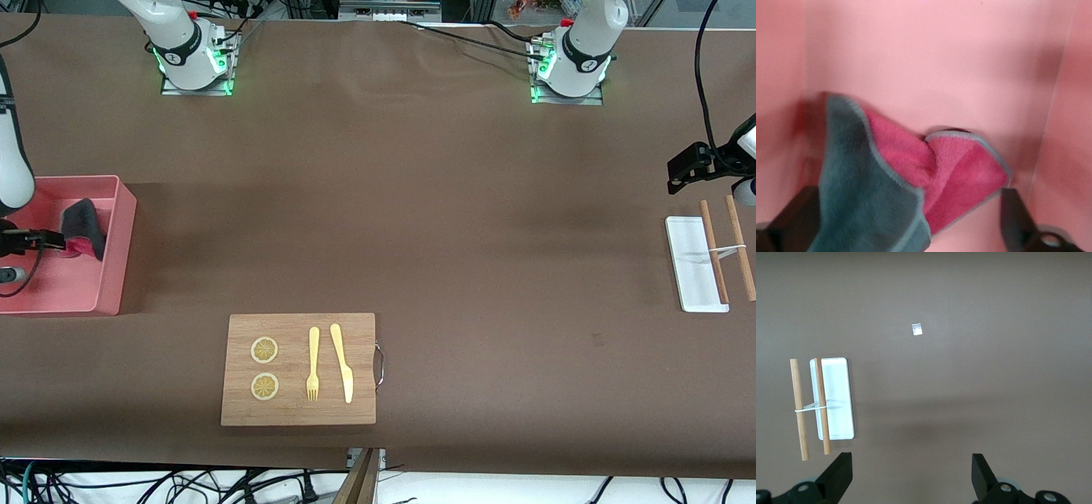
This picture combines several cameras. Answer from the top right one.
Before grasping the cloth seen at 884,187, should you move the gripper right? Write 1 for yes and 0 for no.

0

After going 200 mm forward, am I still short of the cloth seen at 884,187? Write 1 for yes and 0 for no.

0

